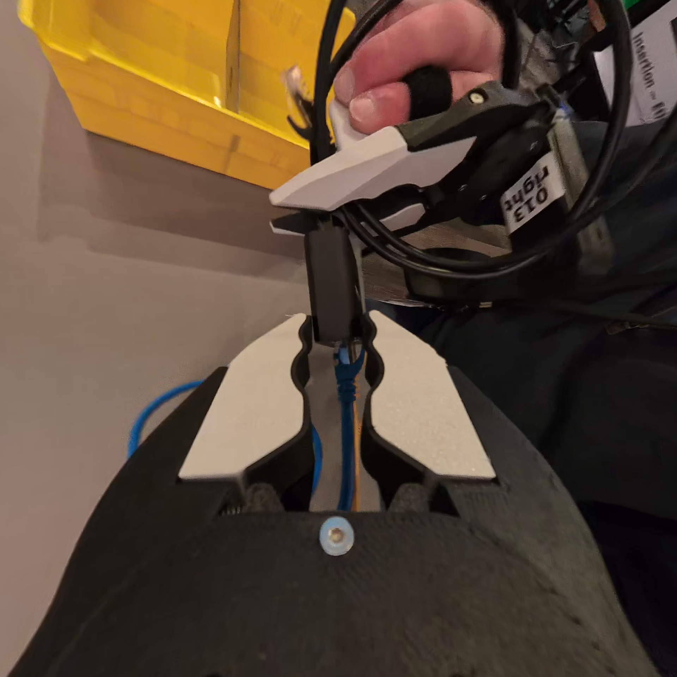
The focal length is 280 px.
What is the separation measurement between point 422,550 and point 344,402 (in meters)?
0.096

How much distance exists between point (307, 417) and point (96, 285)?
12.15 inches

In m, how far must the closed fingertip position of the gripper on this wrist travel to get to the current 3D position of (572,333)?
0.324

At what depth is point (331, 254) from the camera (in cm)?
12.8

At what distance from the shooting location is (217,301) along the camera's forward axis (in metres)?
0.327

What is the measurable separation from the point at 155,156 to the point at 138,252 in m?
0.115

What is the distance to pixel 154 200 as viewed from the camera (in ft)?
1.013

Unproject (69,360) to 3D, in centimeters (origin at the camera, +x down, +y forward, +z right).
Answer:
(2.0, 25.6, -24.2)

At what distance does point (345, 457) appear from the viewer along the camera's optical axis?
0.476ft

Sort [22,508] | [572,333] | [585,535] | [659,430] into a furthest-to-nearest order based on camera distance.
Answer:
[572,333] > [659,430] > [22,508] > [585,535]

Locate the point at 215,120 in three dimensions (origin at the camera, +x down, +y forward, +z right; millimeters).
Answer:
(-202, 263, -114)

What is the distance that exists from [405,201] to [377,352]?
115 millimetres

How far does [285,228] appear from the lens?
147mm

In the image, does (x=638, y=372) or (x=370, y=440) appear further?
(x=638, y=372)

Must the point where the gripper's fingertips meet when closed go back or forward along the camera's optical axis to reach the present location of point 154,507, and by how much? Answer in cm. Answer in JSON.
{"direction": "back", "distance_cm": 8.6}

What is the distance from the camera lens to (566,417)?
312 millimetres

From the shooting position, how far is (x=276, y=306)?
14.33 inches

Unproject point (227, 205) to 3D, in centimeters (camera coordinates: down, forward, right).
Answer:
(-16.3, 34.8, -13.6)

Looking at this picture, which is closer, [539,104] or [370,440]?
[370,440]

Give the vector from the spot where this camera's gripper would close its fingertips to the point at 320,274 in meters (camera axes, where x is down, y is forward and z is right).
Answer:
(-0.019, -0.014, -0.008)

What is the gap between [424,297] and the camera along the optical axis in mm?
416

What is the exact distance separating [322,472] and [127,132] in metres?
0.429

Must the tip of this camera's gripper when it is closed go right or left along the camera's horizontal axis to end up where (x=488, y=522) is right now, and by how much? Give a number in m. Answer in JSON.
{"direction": "right", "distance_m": 0.028}

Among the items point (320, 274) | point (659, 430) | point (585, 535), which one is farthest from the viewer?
point (659, 430)

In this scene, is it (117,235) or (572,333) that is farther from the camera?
(572,333)

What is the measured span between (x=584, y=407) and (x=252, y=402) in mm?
366

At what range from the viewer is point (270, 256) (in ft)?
1.209
